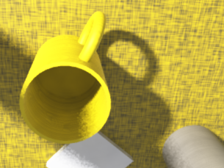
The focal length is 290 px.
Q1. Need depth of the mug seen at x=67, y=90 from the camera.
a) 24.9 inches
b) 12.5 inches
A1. b)

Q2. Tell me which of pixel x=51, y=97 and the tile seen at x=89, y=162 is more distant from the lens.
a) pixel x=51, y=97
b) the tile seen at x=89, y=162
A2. b)

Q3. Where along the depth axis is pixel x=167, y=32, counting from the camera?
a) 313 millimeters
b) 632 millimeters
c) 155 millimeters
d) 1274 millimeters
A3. a)

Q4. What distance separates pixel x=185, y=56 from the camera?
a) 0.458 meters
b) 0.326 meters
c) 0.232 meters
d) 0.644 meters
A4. b)

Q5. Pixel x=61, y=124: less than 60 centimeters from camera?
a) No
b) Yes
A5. b)

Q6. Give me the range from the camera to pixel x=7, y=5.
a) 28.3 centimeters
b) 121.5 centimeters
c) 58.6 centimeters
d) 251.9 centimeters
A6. a)

